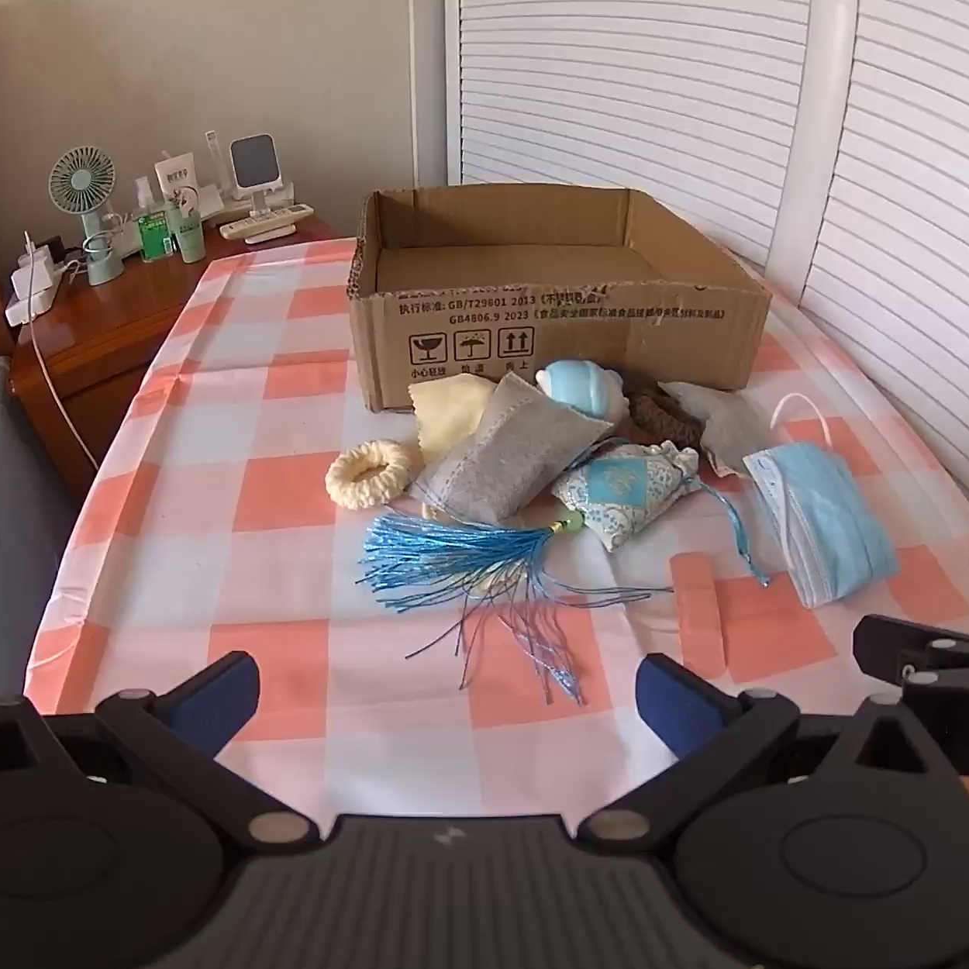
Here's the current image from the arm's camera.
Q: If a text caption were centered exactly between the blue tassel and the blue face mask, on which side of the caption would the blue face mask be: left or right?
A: right
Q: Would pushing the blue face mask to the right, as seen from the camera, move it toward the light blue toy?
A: no
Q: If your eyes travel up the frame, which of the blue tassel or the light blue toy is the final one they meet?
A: the light blue toy
